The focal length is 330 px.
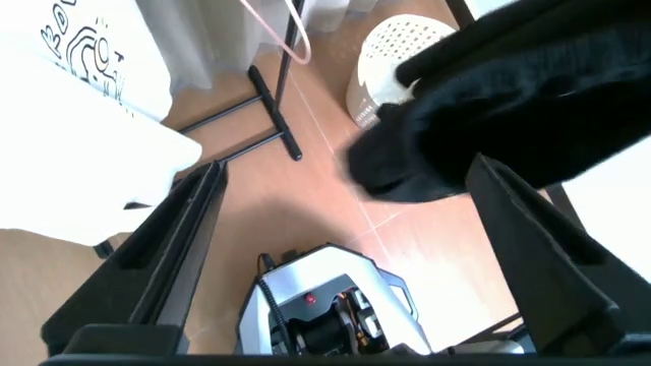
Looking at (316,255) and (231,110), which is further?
(231,110)

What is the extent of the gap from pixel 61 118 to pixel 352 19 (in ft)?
4.24

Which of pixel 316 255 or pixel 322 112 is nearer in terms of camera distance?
pixel 316 255

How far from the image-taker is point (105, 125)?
1.418 ft

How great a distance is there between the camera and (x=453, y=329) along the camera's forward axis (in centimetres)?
132.5

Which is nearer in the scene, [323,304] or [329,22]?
[323,304]

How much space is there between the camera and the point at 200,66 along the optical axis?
102.4 centimetres

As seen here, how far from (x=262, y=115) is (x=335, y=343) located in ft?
2.78

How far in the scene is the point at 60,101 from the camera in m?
0.35

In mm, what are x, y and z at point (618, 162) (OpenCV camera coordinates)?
(1044, -76, 1163)

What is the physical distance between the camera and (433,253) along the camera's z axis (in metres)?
1.35

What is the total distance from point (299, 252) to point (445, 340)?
0.68 meters

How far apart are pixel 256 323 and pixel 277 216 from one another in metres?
0.40

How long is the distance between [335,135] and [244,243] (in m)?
0.54

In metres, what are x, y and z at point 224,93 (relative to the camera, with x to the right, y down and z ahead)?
(-0.376, -0.344, 1.258)

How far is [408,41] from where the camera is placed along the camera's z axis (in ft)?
4.00

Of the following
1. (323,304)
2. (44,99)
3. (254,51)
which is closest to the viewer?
(44,99)

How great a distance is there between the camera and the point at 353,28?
55.23 inches

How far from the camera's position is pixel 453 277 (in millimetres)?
1352

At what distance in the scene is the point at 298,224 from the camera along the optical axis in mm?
1256

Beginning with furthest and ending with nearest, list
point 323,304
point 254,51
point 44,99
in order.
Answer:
point 254,51
point 323,304
point 44,99

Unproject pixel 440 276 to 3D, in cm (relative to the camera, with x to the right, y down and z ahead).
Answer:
(47.4, 37.4, 134.2)

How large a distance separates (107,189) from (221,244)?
33.08 inches
